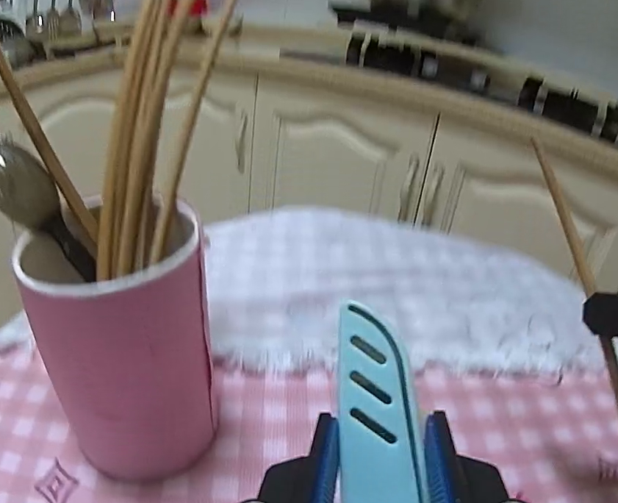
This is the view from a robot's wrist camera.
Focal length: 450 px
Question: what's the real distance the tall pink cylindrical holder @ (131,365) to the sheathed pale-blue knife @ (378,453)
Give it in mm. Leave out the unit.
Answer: 99

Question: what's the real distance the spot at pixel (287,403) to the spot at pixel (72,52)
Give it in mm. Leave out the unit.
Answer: 1126

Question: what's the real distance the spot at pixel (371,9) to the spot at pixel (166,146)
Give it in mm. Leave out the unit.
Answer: 625

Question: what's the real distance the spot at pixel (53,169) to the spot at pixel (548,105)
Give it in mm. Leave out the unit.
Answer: 976

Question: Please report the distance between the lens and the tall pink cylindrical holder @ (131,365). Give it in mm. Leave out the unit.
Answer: 156

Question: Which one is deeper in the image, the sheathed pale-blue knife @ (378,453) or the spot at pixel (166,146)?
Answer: spot at pixel (166,146)

